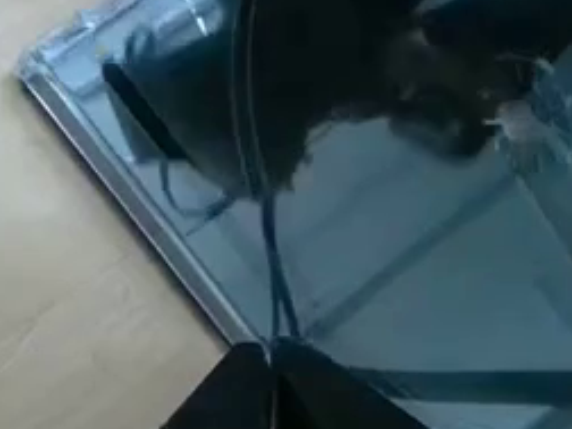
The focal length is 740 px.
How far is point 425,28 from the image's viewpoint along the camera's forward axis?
0.157 metres

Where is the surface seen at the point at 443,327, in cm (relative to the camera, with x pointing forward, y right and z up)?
(14.7, 3.0, -2.2)

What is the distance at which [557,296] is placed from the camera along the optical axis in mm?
165

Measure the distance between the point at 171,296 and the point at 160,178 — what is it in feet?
0.064

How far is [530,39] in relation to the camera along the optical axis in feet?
0.568

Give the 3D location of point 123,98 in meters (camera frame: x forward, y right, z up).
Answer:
(0.119, -0.027, 0.019)

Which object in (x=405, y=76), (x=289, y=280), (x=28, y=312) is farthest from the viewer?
(x=405, y=76)

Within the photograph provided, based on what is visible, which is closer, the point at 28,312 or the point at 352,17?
the point at 28,312

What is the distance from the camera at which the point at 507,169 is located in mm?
163

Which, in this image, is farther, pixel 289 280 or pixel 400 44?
pixel 400 44

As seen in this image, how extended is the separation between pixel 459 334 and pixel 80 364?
76mm

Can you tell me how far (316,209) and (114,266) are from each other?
0.040m

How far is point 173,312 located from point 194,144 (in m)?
0.029

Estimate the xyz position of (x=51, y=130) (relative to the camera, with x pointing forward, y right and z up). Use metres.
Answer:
(0.113, -0.037, 0.013)

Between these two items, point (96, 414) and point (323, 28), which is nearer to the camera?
point (96, 414)

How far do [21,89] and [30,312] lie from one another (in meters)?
0.035

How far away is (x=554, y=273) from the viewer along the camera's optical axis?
166 mm

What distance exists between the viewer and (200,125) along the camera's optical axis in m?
0.126

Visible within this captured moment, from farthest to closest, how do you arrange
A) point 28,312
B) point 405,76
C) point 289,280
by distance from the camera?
point 405,76, point 289,280, point 28,312

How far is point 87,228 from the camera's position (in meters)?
0.114

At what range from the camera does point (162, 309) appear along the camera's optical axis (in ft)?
0.387

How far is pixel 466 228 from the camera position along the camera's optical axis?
154 mm

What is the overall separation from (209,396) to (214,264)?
42 mm
